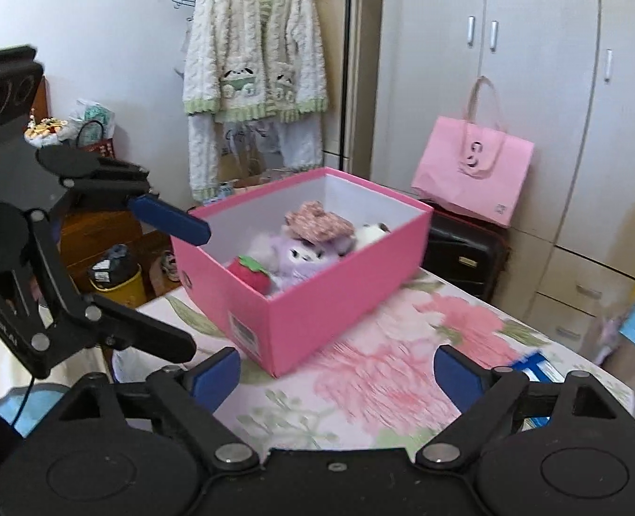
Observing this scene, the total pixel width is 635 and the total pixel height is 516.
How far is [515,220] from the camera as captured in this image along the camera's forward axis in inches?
38.93

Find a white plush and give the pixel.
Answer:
(371,233)

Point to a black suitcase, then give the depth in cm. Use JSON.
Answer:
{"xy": [463, 259], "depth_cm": 92.0}

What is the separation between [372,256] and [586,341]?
1050mm

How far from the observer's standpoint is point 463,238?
911 mm

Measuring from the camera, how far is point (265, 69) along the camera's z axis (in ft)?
3.711

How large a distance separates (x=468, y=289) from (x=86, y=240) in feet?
4.506

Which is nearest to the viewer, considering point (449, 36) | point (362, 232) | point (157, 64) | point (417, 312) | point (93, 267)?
point (417, 312)

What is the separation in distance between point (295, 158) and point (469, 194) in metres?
0.811

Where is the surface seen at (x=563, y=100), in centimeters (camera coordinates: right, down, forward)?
(68.5, -45.6, 73.9)

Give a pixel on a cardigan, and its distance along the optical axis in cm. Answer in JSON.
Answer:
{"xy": [256, 57], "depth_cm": 107.3}

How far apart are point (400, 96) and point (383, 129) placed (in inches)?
5.39

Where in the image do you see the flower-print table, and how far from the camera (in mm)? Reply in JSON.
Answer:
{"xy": [378, 386], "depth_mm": 342}

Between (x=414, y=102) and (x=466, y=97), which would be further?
(x=414, y=102)

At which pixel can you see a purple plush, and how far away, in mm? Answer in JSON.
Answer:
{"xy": [293, 254], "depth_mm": 447}

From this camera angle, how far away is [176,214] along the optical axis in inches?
8.02

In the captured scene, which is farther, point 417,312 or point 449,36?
point 449,36

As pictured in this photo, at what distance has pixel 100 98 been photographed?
1255 mm

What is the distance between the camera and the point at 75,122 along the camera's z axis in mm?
1136

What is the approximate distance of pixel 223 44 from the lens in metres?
0.990

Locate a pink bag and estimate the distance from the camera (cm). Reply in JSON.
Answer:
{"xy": [472, 174], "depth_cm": 90.4}

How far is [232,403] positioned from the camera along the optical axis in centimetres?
32.0

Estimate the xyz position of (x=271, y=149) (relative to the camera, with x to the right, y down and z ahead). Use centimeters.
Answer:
(-22.7, -53.4, 166.5)
